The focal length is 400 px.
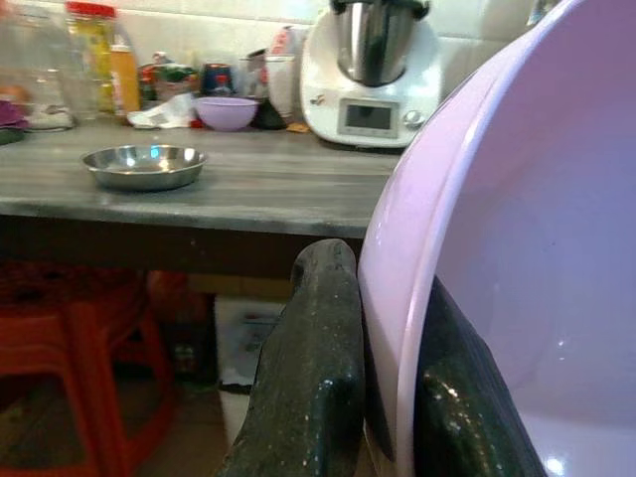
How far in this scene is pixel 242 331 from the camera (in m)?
0.979

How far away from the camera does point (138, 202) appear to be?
47.6 centimetres

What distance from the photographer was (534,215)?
4.89 inches

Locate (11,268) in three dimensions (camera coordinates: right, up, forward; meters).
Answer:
(-0.647, -0.076, 0.842)

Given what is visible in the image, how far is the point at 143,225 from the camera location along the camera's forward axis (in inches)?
18.12

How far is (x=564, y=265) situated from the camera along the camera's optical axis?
13.3 cm

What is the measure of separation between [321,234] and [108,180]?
10.55 inches

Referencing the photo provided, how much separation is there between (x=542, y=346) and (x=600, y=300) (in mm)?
24

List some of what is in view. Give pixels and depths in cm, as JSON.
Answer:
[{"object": "kitchen machine", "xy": [370, 75], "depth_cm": 82.9}]

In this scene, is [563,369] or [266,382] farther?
[563,369]

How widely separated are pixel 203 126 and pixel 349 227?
0.630 meters

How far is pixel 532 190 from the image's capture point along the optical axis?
120 mm

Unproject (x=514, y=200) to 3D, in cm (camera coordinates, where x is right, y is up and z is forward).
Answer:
(5.8, 1.0, 12.0)

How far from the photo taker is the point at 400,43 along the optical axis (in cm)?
83.3

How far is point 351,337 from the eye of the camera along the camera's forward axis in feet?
0.202

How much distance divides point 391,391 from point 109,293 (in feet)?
2.833

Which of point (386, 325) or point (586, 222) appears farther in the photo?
point (586, 222)

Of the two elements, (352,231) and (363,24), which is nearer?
(352,231)
